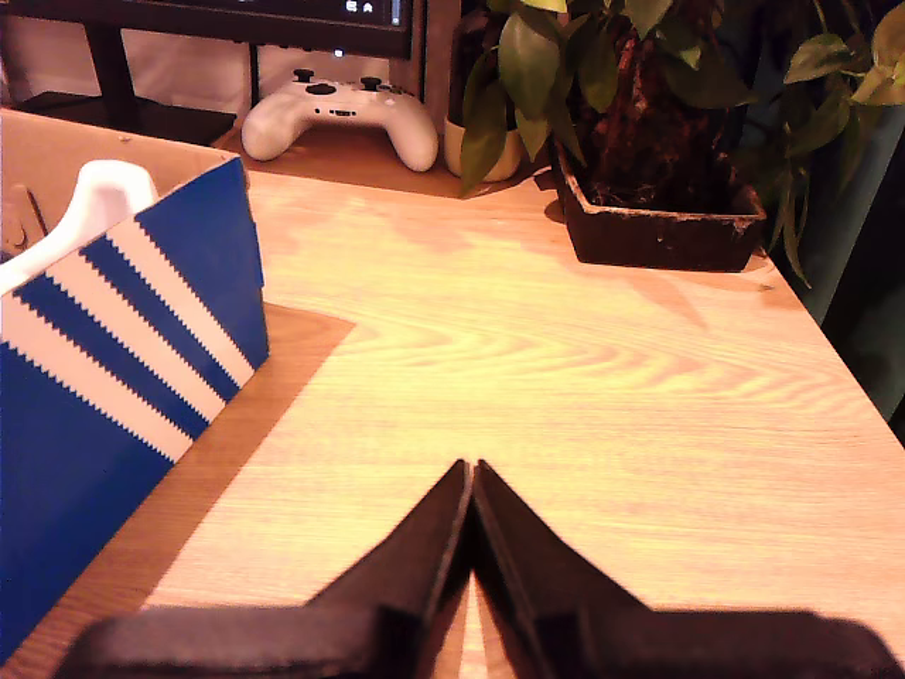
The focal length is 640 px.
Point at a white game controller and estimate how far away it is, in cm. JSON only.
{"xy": [338, 115], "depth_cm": 54.3}
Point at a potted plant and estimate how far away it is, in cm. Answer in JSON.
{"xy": [658, 126], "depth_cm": 45.5}
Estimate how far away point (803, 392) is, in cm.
35.1
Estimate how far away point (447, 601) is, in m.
0.092
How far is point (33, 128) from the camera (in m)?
0.278
